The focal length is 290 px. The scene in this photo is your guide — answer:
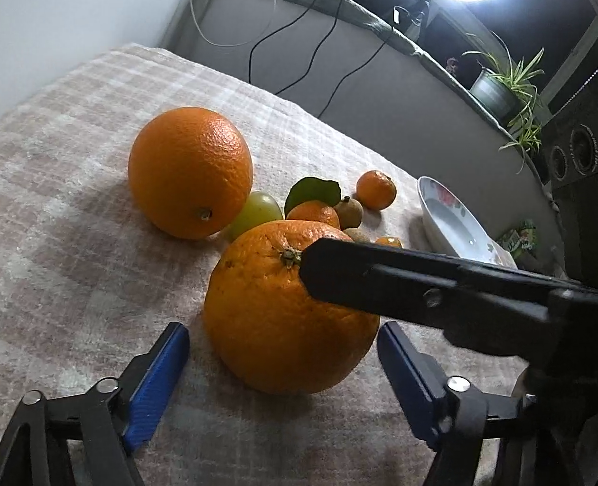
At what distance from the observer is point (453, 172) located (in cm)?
73.9

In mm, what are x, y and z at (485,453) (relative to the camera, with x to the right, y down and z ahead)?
(153, 167, 151)

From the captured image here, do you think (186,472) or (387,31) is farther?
(387,31)

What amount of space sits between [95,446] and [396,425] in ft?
0.497

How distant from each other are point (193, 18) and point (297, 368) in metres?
0.668

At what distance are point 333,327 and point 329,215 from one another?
9.4cm

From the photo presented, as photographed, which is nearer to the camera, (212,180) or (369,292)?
(369,292)

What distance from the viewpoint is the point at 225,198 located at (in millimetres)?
126

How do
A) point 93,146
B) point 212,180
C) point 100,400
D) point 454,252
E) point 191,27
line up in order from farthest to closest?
point 191,27 → point 454,252 → point 93,146 → point 212,180 → point 100,400

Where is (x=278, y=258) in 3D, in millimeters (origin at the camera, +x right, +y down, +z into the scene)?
(-7, 5, 101)

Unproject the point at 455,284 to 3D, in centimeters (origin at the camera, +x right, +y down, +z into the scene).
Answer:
(3.8, 1.0, 6.3)

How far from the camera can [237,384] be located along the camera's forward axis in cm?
11.4

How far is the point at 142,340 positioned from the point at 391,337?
0.099 metres

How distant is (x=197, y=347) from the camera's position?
115 millimetres

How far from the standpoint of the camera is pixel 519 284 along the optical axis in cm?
5.5

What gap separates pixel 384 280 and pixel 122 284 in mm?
109

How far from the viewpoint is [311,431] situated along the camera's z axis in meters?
0.115

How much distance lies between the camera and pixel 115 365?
3.56 inches

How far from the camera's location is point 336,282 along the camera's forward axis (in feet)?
0.267

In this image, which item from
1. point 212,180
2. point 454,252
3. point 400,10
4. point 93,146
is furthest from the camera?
point 400,10

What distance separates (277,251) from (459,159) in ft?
2.598

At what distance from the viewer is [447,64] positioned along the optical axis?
1.085 metres

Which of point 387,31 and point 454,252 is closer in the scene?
point 454,252
